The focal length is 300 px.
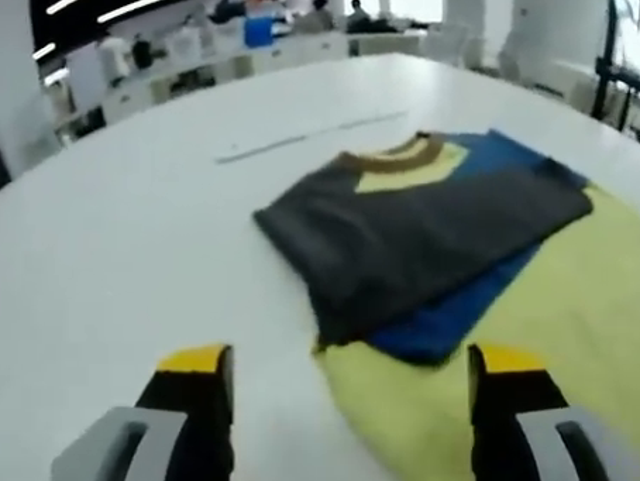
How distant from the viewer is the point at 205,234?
0.843ft

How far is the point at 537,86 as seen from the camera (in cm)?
322.0

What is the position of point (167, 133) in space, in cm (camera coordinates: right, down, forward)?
(-31.0, -20.6, 51.5)

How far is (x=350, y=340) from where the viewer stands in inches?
6.48

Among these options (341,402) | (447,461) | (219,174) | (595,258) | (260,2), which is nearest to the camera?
(447,461)

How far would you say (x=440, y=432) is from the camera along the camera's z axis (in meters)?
0.12

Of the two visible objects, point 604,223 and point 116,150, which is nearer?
point 604,223

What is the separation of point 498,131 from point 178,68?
216.4 cm

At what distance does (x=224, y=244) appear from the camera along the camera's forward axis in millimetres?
244

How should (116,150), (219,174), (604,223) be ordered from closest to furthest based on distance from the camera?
(604,223)
(219,174)
(116,150)

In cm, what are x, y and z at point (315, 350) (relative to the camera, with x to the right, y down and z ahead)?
(-0.4, 6.3, 16.4)

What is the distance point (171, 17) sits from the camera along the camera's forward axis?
452.5cm

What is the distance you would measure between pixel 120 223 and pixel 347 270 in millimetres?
269

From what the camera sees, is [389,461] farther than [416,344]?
No

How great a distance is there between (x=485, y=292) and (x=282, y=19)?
6.50 metres

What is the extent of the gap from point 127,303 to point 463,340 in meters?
0.24

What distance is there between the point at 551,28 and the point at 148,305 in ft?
16.95

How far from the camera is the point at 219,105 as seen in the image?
1.997ft

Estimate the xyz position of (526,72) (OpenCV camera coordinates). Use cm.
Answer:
(312.2, -255.1, 323.9)

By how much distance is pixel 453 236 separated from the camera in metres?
0.21

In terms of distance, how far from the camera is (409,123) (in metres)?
0.40

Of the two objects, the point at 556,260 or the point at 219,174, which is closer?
the point at 556,260
